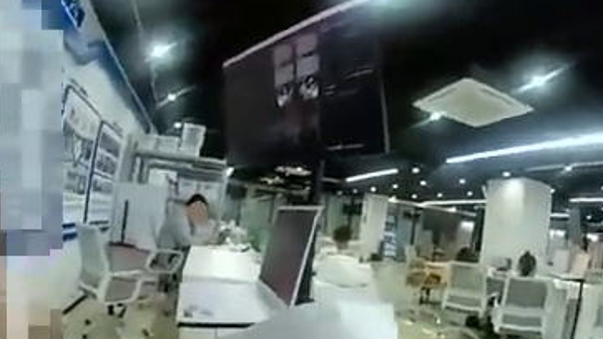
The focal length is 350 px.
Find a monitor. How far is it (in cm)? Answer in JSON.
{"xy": [291, 240], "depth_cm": 85.7}
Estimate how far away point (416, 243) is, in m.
5.06
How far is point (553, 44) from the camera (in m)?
2.24
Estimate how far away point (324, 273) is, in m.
2.20
